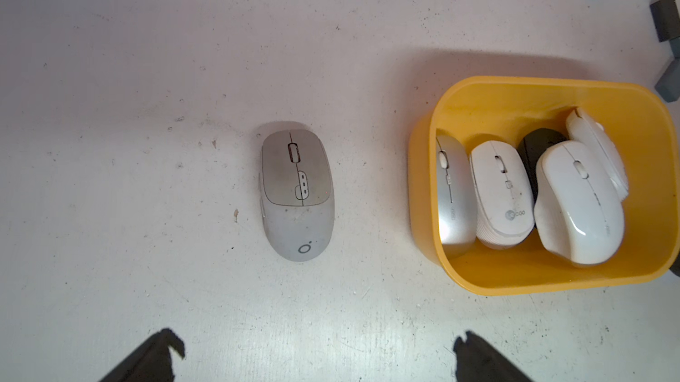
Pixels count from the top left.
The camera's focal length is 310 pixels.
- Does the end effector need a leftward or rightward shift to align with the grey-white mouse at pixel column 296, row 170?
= left
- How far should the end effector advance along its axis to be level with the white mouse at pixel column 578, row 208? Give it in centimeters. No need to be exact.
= 16
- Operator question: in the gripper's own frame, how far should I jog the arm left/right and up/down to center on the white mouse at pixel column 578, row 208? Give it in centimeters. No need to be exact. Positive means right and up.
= +22, -5
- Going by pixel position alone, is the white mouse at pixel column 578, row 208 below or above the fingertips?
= above
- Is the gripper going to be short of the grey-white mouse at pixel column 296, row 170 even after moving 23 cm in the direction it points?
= no
